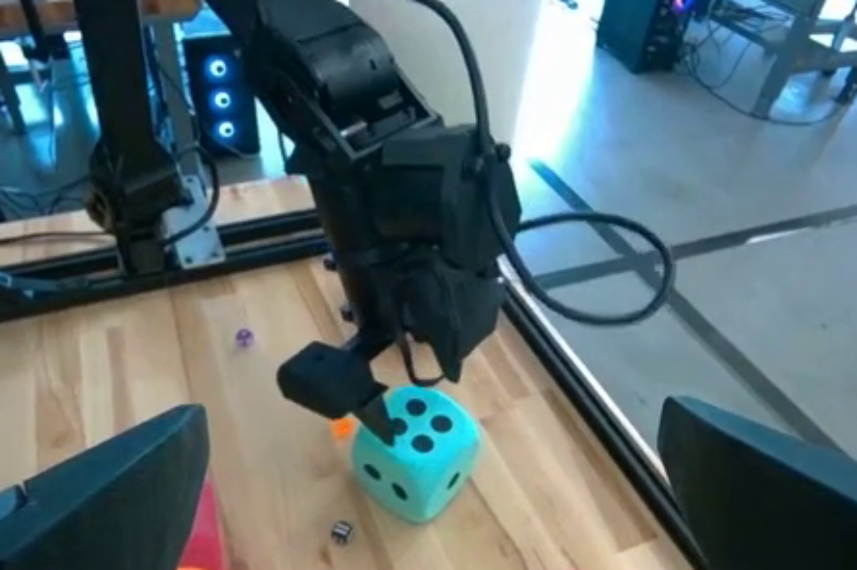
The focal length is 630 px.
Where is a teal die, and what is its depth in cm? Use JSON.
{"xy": [413, 474], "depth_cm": 47.3}
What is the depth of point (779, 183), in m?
2.60
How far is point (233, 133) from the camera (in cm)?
249.2
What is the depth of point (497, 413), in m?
0.61
